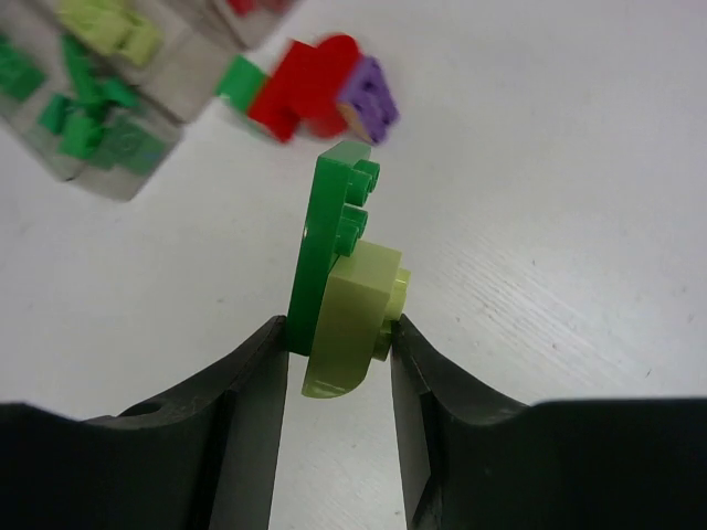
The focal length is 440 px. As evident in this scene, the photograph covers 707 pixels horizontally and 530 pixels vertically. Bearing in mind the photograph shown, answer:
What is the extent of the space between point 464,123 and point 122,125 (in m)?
0.255

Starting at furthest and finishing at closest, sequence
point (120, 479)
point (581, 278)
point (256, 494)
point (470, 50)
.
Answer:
point (470, 50) > point (581, 278) > point (256, 494) > point (120, 479)

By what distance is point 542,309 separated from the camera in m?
0.289

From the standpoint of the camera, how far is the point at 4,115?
0.372 meters

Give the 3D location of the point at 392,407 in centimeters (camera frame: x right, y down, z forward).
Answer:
(2.5, 9.6, 29.9)

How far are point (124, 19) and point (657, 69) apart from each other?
0.376m

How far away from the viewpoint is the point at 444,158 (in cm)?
30.9

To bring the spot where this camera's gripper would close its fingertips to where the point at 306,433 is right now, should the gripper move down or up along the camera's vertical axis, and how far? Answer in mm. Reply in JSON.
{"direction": "down", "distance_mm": 97}

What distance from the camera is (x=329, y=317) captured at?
0.436ft

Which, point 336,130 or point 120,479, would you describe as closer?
point 120,479

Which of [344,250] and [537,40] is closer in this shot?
[344,250]

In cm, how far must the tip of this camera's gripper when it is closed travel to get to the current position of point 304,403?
18.0

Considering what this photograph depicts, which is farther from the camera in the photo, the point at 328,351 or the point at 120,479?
the point at 328,351

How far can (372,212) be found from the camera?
31.4cm

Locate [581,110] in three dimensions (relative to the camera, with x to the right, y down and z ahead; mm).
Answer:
(156, -108, 298)

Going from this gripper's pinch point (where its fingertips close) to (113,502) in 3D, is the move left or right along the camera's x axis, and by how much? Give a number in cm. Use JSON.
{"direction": "left", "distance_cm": 2.1}

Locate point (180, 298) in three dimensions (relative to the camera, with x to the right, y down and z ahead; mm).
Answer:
(-133, 23, 331)

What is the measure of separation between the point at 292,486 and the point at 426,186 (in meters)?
0.232

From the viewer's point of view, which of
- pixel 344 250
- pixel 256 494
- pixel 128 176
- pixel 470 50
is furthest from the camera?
pixel 128 176

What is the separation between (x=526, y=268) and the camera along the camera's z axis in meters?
0.293

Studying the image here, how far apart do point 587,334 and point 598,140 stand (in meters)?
0.131

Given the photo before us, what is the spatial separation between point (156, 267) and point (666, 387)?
36.5 centimetres

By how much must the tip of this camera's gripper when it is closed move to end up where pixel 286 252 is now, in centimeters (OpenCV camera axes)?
(-4.5, -3.1, 17.2)

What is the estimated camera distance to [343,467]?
0.300 meters

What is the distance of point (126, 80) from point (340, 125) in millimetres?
183

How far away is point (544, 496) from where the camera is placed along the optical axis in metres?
0.033

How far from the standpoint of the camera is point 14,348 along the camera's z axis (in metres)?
0.350
